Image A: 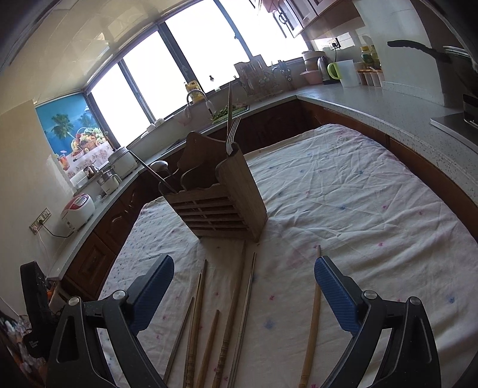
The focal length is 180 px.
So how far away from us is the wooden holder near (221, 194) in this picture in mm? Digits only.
244
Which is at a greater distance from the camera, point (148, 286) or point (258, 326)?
point (258, 326)
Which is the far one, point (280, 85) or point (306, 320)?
point (280, 85)
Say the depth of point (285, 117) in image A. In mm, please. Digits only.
1133
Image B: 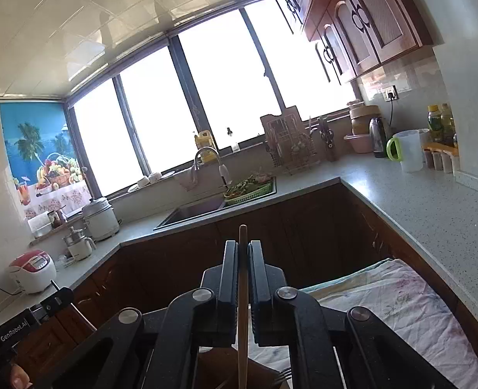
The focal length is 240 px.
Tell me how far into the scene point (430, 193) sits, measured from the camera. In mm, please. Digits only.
592
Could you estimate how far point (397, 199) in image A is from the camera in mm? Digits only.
208
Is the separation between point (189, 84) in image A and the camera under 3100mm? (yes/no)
Yes
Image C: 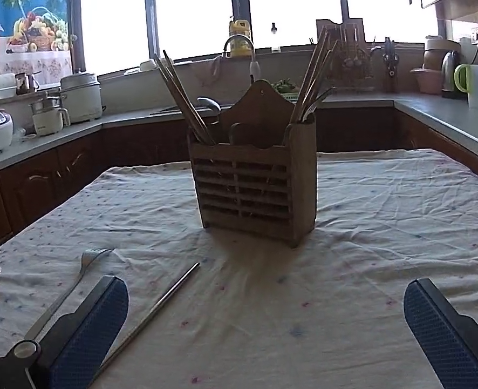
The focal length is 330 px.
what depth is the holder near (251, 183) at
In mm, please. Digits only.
377
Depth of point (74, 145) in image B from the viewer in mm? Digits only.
2000
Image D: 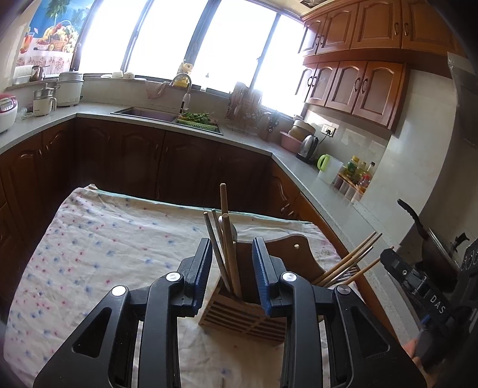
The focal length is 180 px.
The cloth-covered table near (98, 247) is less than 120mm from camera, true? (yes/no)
No
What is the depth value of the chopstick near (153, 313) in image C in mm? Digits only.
282
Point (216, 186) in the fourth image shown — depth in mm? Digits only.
1288
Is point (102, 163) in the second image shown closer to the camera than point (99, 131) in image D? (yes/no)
No
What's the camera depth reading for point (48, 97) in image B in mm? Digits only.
1682
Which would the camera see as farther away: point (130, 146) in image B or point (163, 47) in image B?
point (130, 146) in image B
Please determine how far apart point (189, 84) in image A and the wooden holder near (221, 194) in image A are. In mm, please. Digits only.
1777
